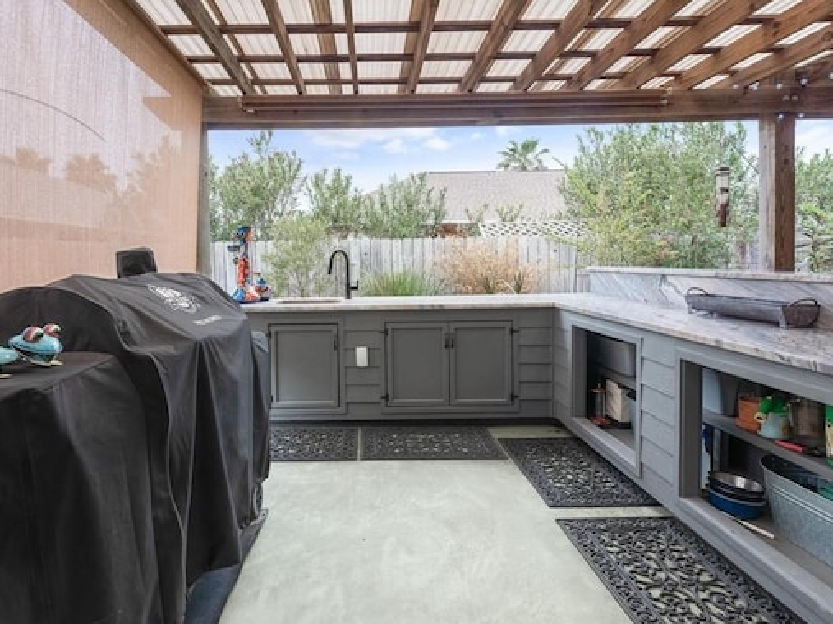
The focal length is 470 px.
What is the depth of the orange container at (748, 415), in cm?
210.1
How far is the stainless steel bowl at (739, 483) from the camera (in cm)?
212.5
